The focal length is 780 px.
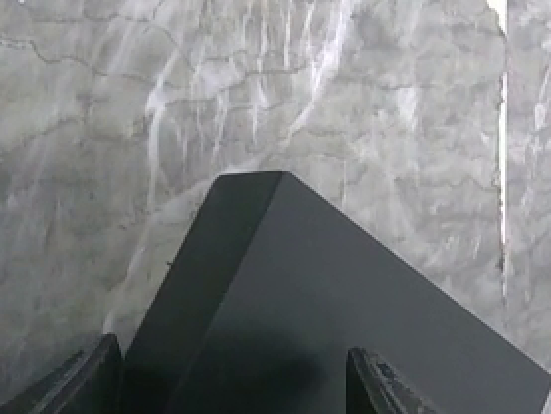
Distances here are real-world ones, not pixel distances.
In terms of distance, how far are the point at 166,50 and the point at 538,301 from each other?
13.6 centimetres

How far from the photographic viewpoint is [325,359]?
15.3 centimetres

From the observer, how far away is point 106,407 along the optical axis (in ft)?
0.434

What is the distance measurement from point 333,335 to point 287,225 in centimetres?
2.4

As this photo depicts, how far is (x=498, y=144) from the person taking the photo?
0.724ft

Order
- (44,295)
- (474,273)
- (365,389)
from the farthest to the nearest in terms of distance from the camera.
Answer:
(474,273) > (44,295) > (365,389)

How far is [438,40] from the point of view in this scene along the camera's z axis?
207mm

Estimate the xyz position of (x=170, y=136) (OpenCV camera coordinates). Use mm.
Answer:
(-22, -14, 162)

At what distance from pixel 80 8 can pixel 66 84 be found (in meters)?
0.015

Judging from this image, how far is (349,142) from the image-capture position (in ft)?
0.621

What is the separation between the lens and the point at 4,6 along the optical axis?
0.469ft

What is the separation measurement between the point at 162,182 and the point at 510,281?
0.114 m

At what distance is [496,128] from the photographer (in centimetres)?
22.0

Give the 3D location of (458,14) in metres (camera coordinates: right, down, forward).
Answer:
(0.048, -0.050, 0.211)

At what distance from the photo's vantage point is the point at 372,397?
11.4cm

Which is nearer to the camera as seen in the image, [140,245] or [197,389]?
[197,389]

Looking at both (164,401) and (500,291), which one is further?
(500,291)

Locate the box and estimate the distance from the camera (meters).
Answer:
[267, 389], 0.145 meters
